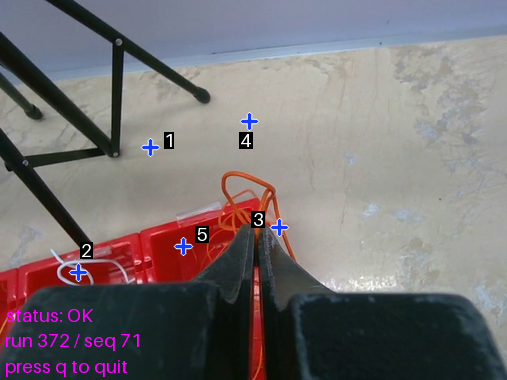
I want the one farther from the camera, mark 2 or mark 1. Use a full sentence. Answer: Measured from the camera, the farther of mark 2 and mark 1 is mark 1.
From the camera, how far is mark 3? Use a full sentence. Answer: The z-distance from the camera to mark 3 is 366 millimetres.
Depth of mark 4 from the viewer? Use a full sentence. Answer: From where the picture was taken, mark 4 is about 427 millimetres away.
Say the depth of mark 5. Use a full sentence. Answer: Mark 5 sits 334 millimetres from the camera.
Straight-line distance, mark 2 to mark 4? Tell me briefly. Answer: Straight-line distance, mark 2 to mark 4: 270 millimetres.
